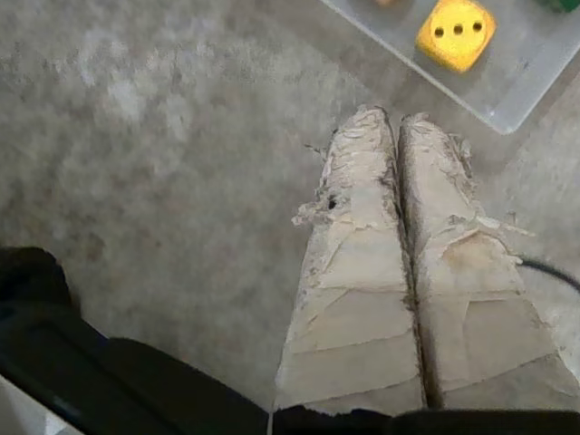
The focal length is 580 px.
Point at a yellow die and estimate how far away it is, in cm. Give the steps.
Location: (456, 32)
Edge pixels: (437, 61), (476, 2)
Size in pixels = √((476 − 437)² + (61 − 2)²) = 71 px
Real size ≈ 5.4 cm
Depth = focal length × real size ÷ size in pixels = 580 × 5.4 ÷ 71 = 44.1 cm
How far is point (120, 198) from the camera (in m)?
0.538
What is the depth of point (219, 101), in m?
0.521
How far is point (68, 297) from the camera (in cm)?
54.0
